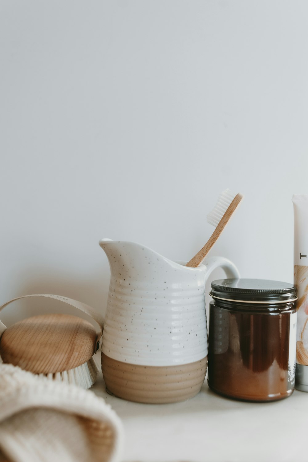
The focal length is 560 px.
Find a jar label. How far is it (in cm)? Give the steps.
Pixel: (292, 350)
Edge pixels: (289, 389), (295, 312)
Size in the image = sqrt((295 - 289)^2 + (389 - 312)^2) = 77 px
Physical size ≈ 6.4 cm
Distance = focal length * physical size / size in the image = 560 * 6.4 / 77 = 46.5 cm
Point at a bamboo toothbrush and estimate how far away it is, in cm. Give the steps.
Pixel: (217, 222)
Edge pixels: (193, 267), (233, 193)
Size in the image = sqrt((233 - 193)^2 + (267 - 193)^2) = 84 px
Physical size ≈ 7.5 cm
Distance = focal length * physical size / size in the image = 560 * 7.5 / 84 = 50.0 cm
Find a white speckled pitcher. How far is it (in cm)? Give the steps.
Pixel: (155, 325)
Edge pixels: (155, 402), (156, 252)
Size in the image = sqrt((156 - 155)^2 + (402 - 252)^2) = 150 px
Physical size ≈ 12.0 cm
Distance = focal length * physical size / size in the image = 560 * 12.0 / 150 = 44.8 cm
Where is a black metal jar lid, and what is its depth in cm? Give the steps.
Pixel: (253, 291)
Edge pixels: (211, 288), (295, 293)
Size in the image = sqrt((295 - 211)^2 + (293 - 288)^2) = 84 px
Physical size ≈ 6.9 cm
Distance = focal length * physical size / size in the image = 560 * 6.9 / 84 = 46.0 cm
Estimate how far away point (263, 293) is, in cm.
45.0
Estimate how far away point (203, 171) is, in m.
0.582
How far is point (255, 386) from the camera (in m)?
0.450
